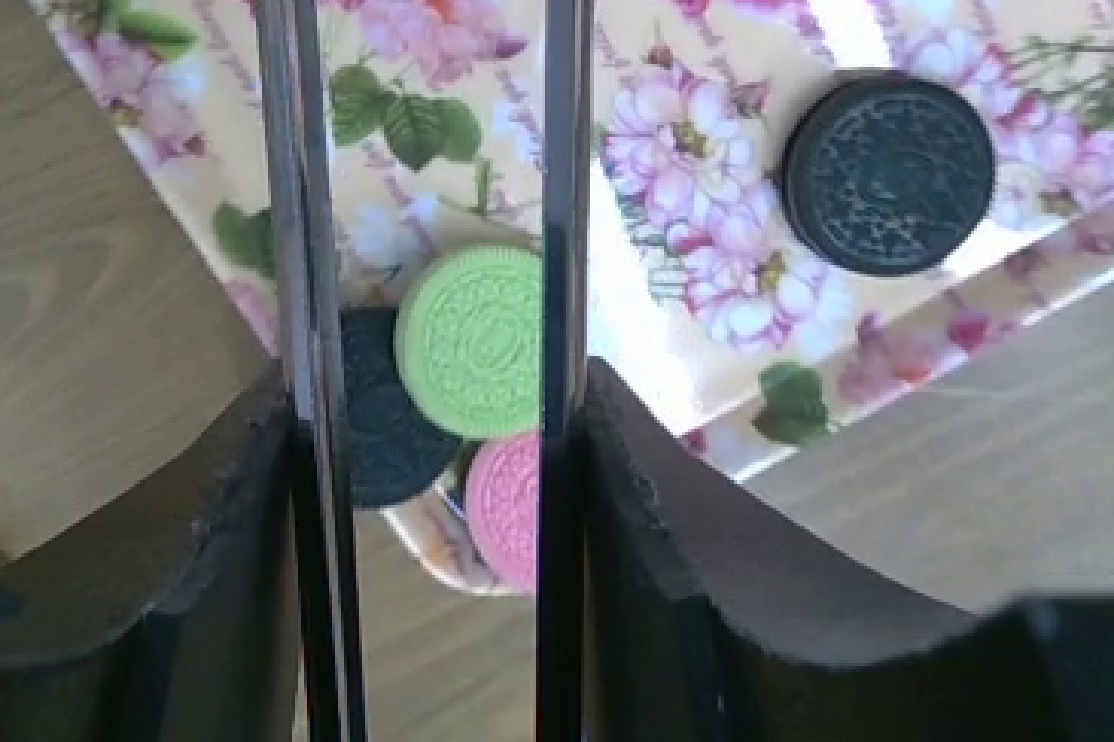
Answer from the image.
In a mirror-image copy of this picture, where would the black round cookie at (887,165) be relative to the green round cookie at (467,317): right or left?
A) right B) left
B) left
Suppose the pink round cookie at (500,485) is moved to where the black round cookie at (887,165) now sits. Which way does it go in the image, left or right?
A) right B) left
A) right
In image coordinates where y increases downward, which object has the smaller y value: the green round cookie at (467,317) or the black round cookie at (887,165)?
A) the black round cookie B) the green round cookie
A) the black round cookie
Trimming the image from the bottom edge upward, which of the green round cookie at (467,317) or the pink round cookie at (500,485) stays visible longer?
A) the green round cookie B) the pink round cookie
A) the green round cookie
